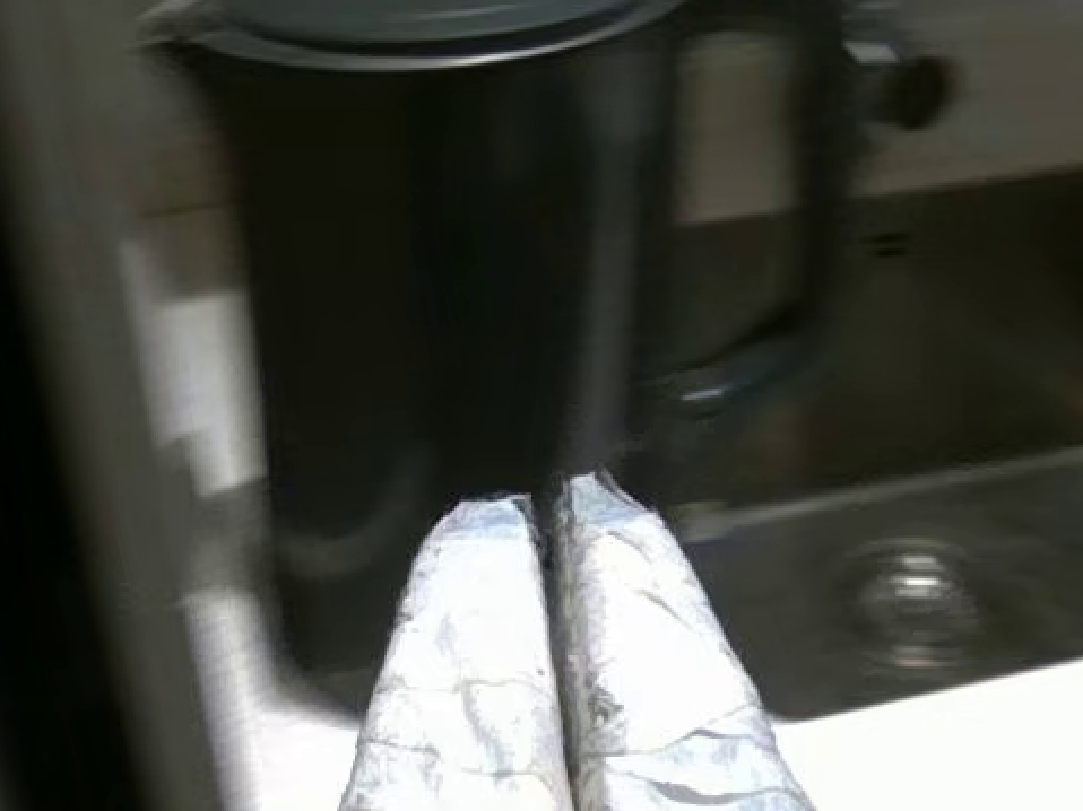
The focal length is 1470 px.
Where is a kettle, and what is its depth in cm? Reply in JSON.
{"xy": [421, 50], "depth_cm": 35.1}
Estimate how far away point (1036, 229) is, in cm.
86.9
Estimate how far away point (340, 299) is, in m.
0.395
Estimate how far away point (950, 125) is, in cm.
87.5
